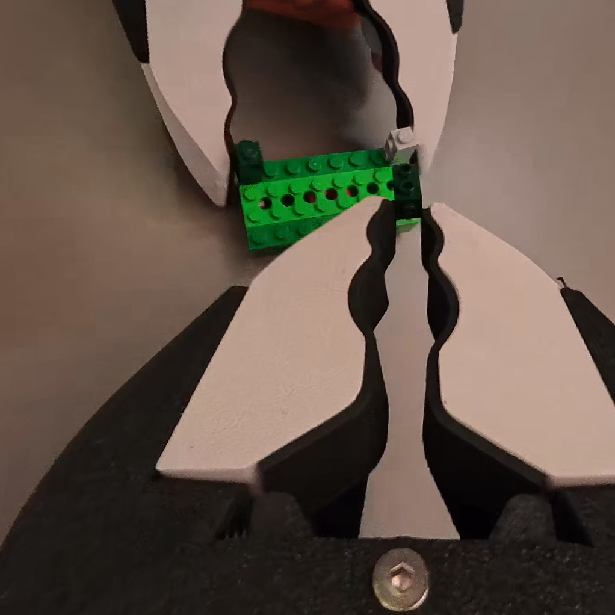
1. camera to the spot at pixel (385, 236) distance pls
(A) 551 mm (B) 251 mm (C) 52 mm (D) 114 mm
D
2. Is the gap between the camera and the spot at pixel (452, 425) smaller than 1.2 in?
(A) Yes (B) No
B
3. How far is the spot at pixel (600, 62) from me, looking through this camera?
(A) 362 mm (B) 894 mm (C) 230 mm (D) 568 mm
C
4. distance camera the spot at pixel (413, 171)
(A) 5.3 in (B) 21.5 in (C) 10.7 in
A
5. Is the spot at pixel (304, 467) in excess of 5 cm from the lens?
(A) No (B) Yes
B
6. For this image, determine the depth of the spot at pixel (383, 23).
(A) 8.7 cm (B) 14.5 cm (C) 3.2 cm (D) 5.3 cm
B
